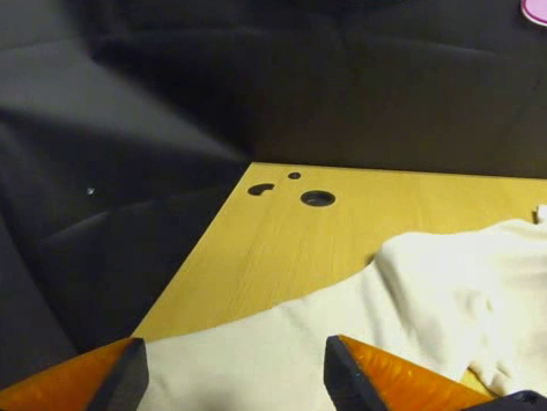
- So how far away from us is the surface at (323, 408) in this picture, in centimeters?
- That's 25.1cm.
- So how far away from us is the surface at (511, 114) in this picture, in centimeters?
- That's 52.2cm.
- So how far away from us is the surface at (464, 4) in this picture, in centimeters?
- That's 41.7cm.
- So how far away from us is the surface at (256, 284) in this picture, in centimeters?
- That's 40.0cm.
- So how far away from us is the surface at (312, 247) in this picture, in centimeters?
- That's 45.7cm.
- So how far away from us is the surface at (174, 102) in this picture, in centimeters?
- That's 58.9cm.
